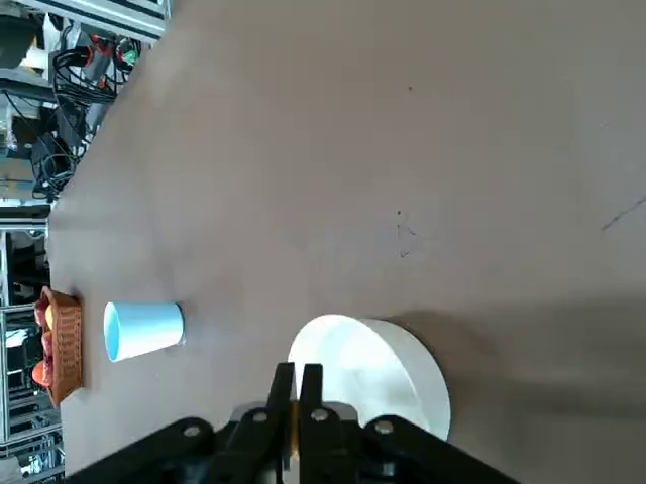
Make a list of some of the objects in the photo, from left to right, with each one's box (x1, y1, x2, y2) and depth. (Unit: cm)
- brown wicker basket: [41, 287, 83, 406], 99.0 cm
- light blue cup: [104, 302, 184, 362], 47.3 cm
- white bowl: [289, 315, 451, 440], 27.4 cm

